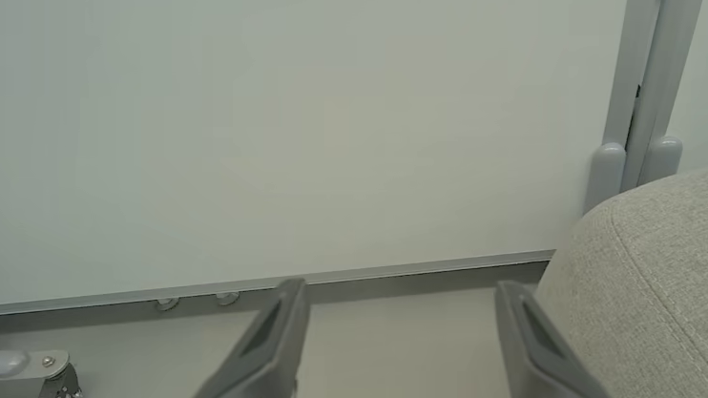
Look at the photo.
Q1. Please report the distance between the lens and the point at (540, 263). Roughly is fine. Write numbers in words.
A1. seventy-one centimetres

Q2. Checking: how far is the point at (407, 373) from my camera right now? Roughly is fine. Write numbers in words.
A2. sixty centimetres

Q3. Determine whether the point at (606, 68) is located at a distance greater than 40 centimetres from the camera. Reply YES or NO.
A3. YES

Q4. is the point at (20, 59) closer than 100 centimetres to the camera
Reply YES or NO.
A4. YES

Q5. Which is closer to where the photo was taken from, the point at (343, 243) or the point at (355, 51)?
A5. the point at (355, 51)

Q6. For this image, determine the depth of the point at (70, 16). Roughly is fine. Write numbers in words.
A6. fifty-two centimetres

